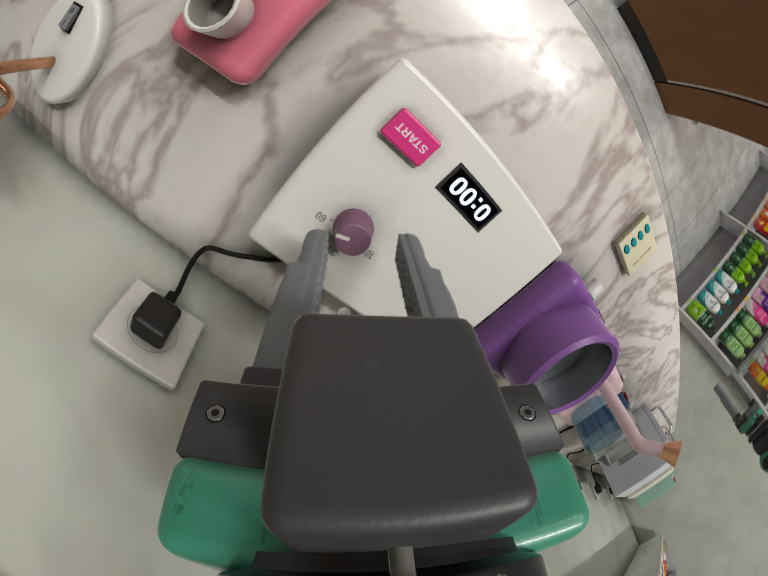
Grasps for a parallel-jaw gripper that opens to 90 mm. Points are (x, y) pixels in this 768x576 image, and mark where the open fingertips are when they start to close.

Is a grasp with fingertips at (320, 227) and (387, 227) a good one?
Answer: Yes

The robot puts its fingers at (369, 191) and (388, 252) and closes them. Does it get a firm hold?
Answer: No

